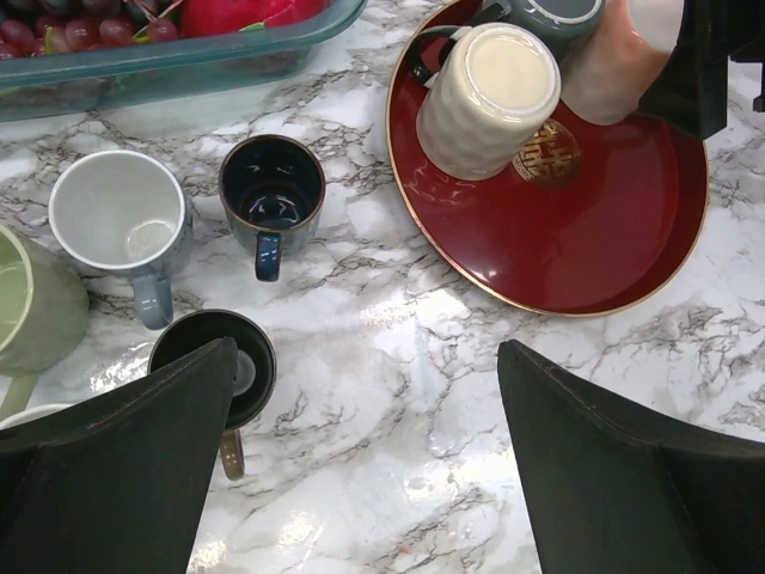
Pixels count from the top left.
(1) When the light blue mug located at (x=117, y=209) is spotted before the dark blue mug located at (x=271, y=185) during a straight side-to-side glance across the photo, toward which side, left or right, is the glance moving?
Solution: right
(2) Would sliding the cream mug located at (x=495, y=90) rightward in the image start closing the horizontal gap to the light blue mug located at (x=117, y=209)?
Solution: no
(3) Claim one: the cream mug located at (x=495, y=90) sits left of the brown mug located at (x=200, y=328). Claim two: the cream mug located at (x=495, y=90) sits right of the brown mug located at (x=200, y=328). Which claim is true, the first claim or the second claim?
Solution: the second claim
(4) If you index the photo as a matrix with rows counted from the top, does the brown mug located at (x=200, y=328) sit in an earlier row than the light blue mug located at (x=117, y=209)?
Solution: no
